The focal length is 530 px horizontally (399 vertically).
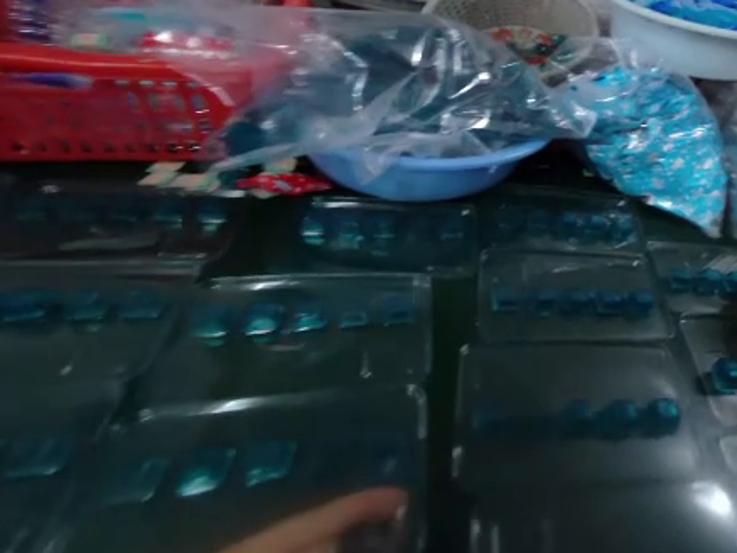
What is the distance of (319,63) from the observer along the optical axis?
37.6cm

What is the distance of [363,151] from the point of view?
397 millimetres

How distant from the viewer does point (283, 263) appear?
1.596ft

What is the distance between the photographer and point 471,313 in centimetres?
43.0

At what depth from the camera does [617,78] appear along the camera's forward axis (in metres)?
0.491

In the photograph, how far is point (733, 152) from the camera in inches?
18.82

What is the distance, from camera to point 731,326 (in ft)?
1.358

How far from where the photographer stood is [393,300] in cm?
44.6
